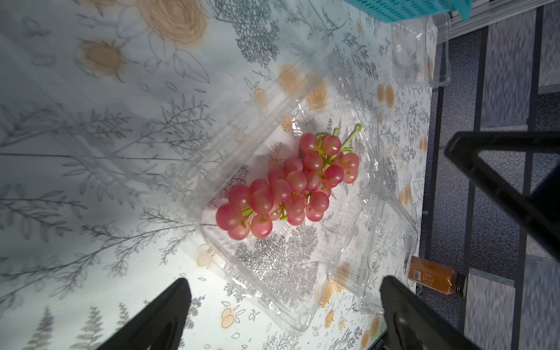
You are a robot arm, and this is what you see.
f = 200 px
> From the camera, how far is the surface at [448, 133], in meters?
Approx. 0.573 m
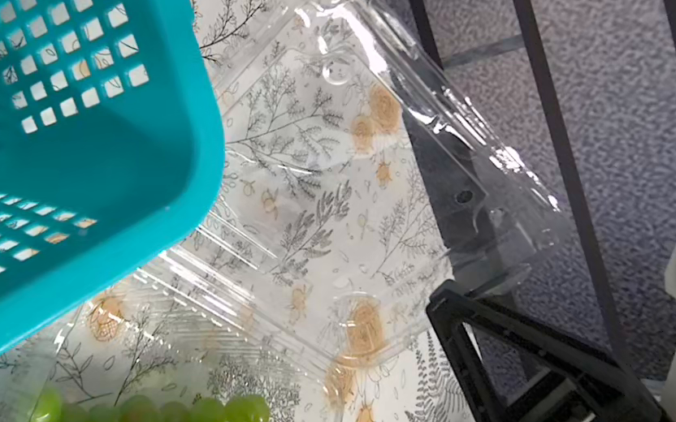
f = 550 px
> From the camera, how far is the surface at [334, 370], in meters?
Approx. 0.392 m
